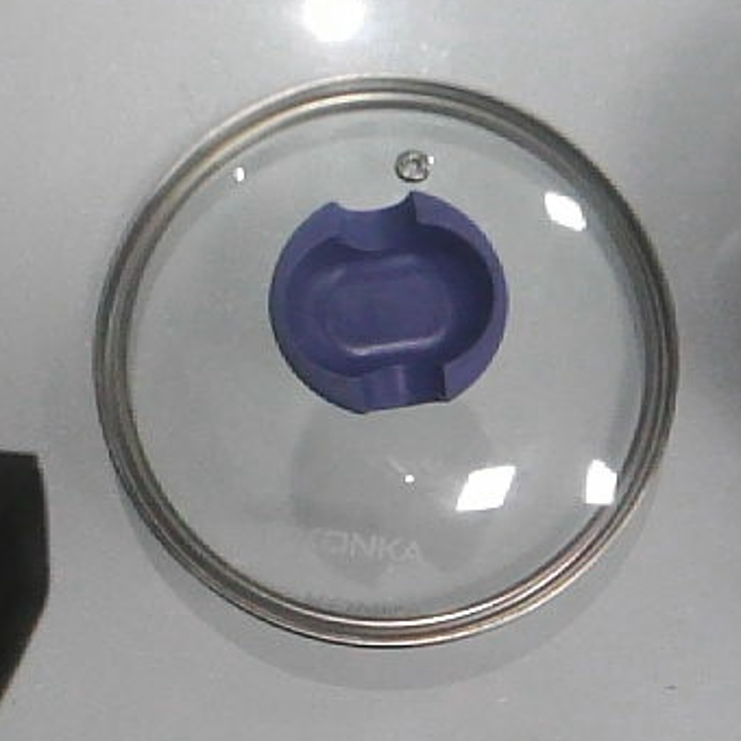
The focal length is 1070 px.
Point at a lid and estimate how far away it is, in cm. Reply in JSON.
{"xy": [386, 336], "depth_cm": 27.8}
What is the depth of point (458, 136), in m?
0.347
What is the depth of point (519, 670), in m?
0.304
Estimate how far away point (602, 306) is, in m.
0.334
